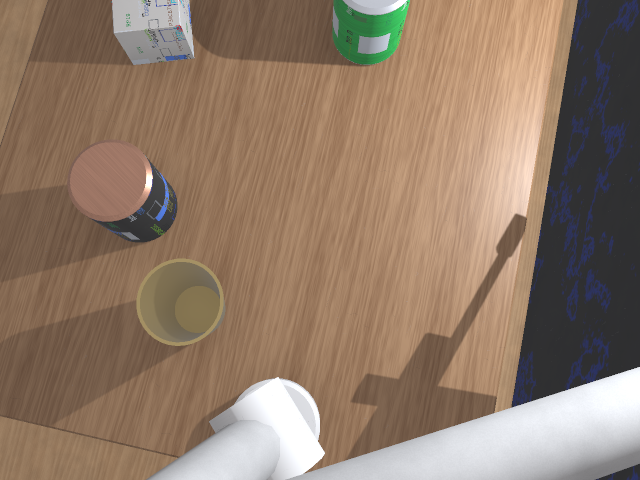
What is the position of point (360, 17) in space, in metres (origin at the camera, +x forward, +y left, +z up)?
(0.596, -0.038, 0.207)

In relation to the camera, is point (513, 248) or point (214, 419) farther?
point (513, 248)

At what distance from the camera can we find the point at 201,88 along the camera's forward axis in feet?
2.251

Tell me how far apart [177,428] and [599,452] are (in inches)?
16.06

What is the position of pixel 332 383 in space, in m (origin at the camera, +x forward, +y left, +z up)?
(0.630, -0.012, -0.141)

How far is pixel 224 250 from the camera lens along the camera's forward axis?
0.654 meters

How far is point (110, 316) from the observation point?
0.642 meters

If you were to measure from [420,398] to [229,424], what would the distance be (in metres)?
0.223

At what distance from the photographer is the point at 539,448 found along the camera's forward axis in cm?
33.5

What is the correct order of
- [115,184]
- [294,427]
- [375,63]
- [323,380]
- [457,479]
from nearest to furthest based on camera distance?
[457,479]
[294,427]
[115,184]
[323,380]
[375,63]

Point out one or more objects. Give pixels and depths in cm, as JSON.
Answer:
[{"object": "cup", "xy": [180, 302], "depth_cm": 64.0}]

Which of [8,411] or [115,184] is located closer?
[115,184]

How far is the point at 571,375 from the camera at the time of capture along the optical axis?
1.025 m

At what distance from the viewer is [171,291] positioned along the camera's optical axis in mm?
618

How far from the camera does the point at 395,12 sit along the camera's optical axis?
593mm

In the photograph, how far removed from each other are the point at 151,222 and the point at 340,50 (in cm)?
27.1

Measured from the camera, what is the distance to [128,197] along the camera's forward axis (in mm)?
551

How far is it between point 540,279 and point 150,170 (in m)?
0.947
